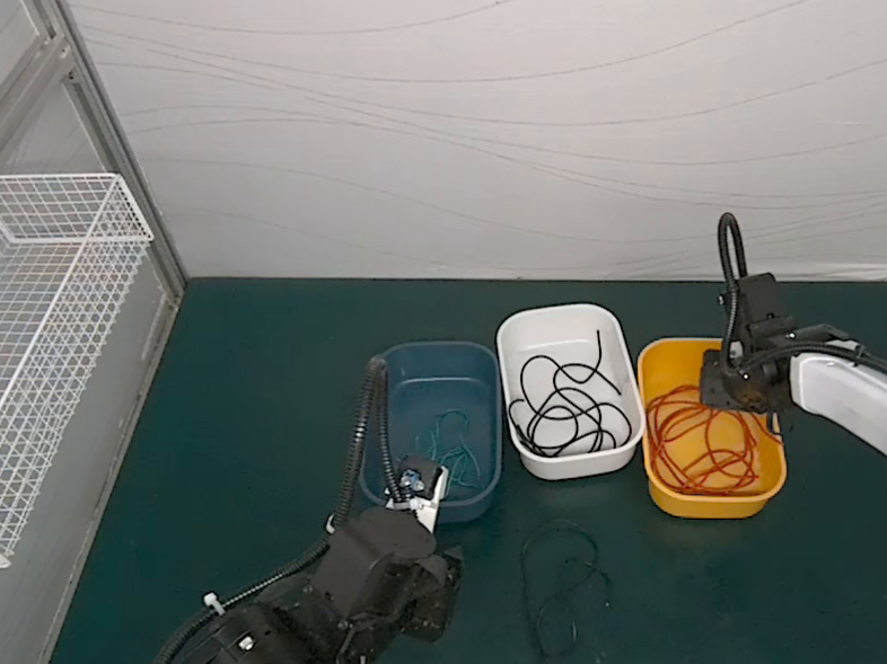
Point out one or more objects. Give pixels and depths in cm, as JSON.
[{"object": "black cable", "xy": [536, 592], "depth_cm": 93.9}]
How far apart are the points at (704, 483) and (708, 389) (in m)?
0.117
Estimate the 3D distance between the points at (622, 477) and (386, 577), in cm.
50.1
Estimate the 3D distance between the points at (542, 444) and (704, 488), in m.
0.210
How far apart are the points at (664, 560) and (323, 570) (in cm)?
51.0
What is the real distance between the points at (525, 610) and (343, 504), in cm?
42.8
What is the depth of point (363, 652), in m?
0.573
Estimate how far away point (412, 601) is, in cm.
56.5
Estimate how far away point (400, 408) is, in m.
1.083
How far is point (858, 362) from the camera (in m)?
0.695
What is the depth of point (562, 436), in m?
1.054
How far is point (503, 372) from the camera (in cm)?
104.6
